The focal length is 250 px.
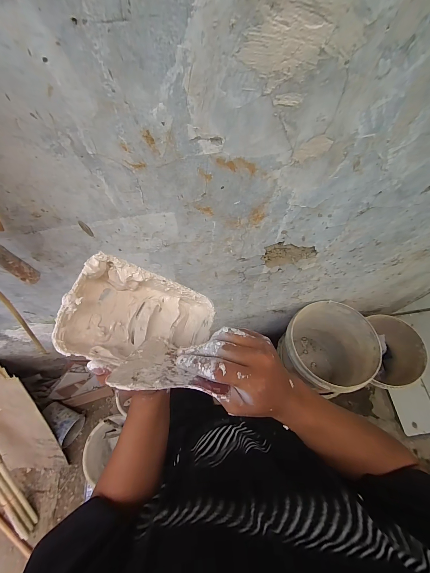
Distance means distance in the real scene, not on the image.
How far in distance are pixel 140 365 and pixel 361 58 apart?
388mm

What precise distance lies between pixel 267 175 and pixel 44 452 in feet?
5.285

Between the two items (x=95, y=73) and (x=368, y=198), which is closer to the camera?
(x=95, y=73)

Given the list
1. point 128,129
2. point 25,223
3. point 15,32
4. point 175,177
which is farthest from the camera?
point 25,223

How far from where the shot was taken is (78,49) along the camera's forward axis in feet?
0.717

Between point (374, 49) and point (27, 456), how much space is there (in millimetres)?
1864

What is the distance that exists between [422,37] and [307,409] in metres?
0.411

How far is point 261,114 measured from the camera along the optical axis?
29.0cm

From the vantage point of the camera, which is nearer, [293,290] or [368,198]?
[368,198]

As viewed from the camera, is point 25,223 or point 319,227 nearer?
point 25,223

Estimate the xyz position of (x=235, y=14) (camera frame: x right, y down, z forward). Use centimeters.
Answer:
(1.8, -23.6, 21.3)

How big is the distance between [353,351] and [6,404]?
1.538 meters

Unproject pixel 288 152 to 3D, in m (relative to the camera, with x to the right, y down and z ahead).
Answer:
(0.103, -0.188, 0.343)

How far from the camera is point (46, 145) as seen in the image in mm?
289

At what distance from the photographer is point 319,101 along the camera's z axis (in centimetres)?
29.0

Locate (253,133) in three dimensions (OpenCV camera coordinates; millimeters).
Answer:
(49, -194, 311)

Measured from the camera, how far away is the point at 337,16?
8.78 inches

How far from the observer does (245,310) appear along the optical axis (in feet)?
3.089

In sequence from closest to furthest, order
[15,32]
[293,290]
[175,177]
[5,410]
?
[15,32] < [175,177] < [293,290] < [5,410]

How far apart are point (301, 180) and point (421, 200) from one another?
282 millimetres

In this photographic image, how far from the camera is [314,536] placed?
0.705 feet

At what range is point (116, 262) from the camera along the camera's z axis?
0.905 ft

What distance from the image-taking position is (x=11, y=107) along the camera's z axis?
25.0 cm
